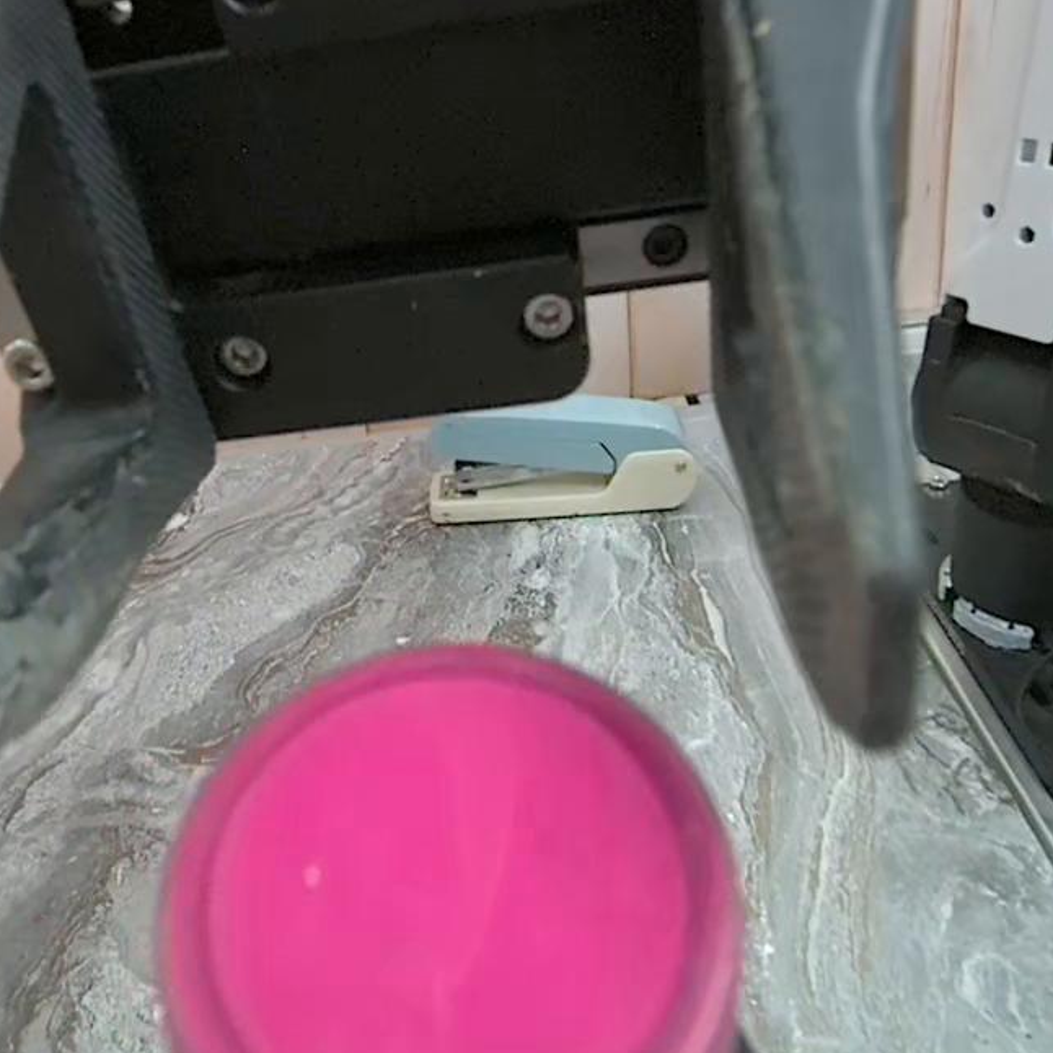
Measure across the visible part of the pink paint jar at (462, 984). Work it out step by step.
Physical size ≈ 3.1 cm
Endpoints: (162, 984), (739, 984)
Size in pixels = 739 − 162 = 577 px
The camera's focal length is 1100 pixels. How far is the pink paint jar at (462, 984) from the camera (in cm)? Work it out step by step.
Depth = focal length × physical size / size in pixels = 1100 × 3.1 / 577 = 5.9 cm
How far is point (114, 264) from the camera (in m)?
0.124
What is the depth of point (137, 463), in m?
0.125
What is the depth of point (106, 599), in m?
0.116
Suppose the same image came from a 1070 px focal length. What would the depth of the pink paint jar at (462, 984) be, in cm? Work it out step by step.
Depth = focal length × physical size / size in pixels = 1070 × 3.1 / 577 = 5.7 cm
